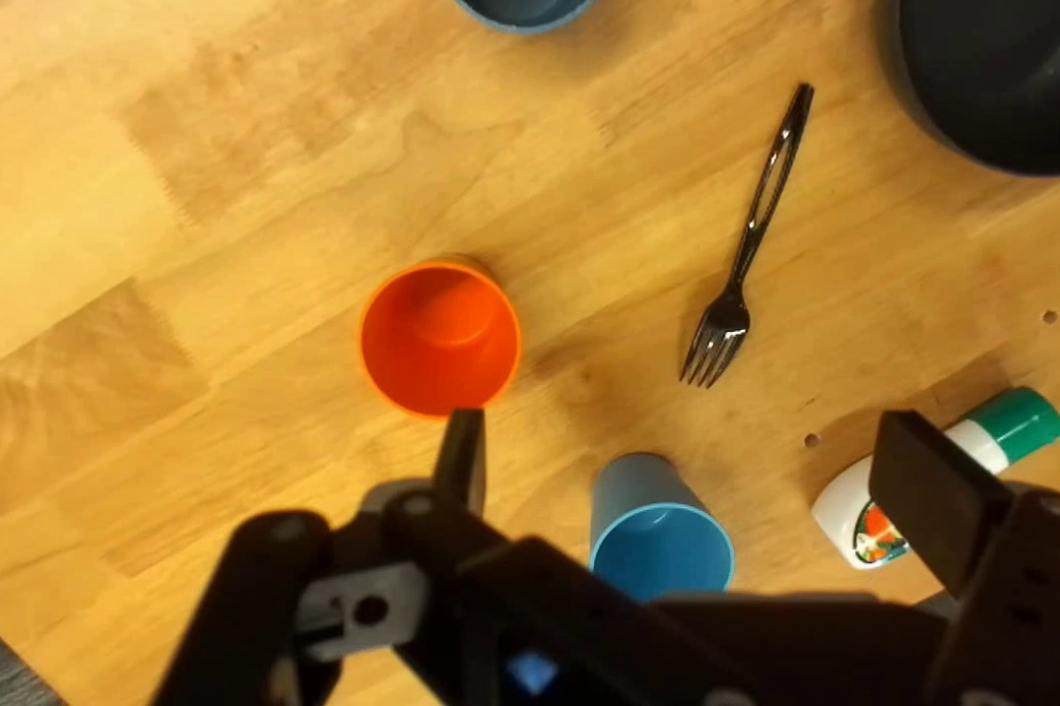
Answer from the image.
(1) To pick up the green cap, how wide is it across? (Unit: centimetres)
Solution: 3.7
